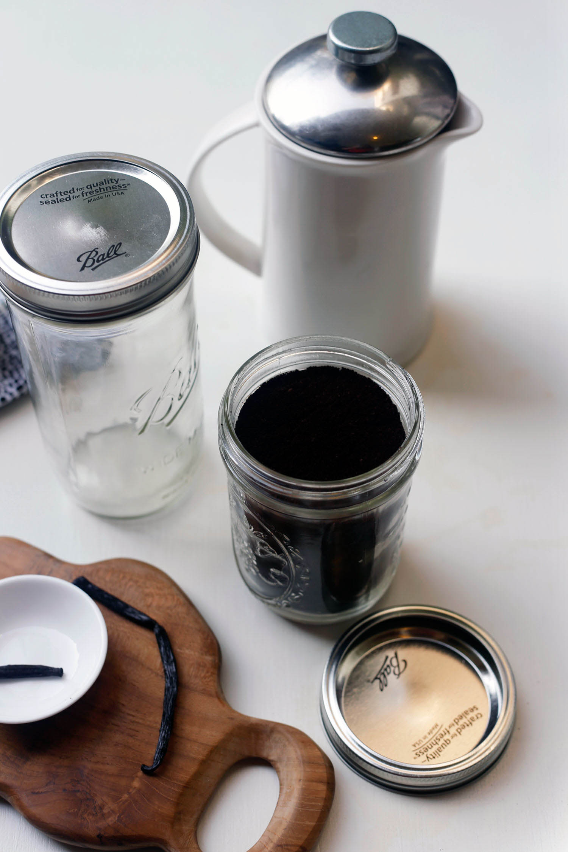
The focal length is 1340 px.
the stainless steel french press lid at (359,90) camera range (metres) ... 0.65
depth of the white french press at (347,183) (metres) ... 0.66
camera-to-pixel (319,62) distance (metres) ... 0.66
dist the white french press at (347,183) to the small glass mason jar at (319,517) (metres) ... 0.17
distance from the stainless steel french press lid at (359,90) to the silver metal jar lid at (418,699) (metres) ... 0.29
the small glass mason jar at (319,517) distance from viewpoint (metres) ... 0.59
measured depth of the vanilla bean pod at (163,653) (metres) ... 0.65
